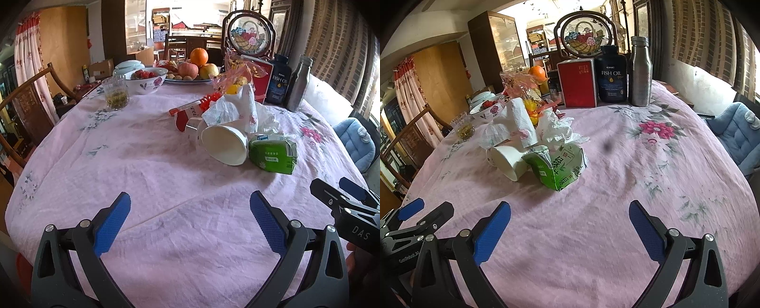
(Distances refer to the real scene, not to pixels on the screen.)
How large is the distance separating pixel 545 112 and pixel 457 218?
0.846 ft

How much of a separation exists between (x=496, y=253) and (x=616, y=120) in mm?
350

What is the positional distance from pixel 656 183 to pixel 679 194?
0.043m

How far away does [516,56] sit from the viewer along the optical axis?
259.6 centimetres

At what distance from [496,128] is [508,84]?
85 millimetres

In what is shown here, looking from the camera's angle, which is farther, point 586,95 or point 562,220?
point 586,95

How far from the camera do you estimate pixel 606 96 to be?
1.299 ft

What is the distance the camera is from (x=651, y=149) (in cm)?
24.0

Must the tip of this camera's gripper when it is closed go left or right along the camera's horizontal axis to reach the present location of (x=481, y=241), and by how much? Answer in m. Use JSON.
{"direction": "left", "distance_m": 0.053}

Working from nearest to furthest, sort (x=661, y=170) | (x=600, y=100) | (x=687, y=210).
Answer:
1. (x=687, y=210)
2. (x=661, y=170)
3. (x=600, y=100)

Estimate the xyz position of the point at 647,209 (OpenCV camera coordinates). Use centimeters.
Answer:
(9.9, 6.3, 16.5)

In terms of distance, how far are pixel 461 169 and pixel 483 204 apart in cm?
15.8

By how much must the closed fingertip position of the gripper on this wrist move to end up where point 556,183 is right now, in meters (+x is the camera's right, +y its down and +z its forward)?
(-0.019, -0.007, 0.059)

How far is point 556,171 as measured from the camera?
210 mm

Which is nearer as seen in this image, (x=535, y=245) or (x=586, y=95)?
(x=535, y=245)

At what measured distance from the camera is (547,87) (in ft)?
1.667

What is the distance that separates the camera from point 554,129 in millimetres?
225

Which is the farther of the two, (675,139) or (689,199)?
(675,139)

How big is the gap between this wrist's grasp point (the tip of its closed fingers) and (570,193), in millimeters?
81

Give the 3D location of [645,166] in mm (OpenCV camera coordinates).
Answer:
(120, 9, 213)

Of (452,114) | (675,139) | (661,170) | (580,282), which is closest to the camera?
(580,282)

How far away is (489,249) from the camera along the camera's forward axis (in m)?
0.069

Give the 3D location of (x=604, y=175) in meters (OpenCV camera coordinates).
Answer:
(0.052, 0.022, 0.222)

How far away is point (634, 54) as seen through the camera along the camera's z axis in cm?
29.3

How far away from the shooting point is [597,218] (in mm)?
173

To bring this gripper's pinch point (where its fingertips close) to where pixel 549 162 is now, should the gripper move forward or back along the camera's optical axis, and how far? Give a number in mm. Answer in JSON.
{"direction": "forward", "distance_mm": 47}

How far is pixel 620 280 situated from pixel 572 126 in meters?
0.310
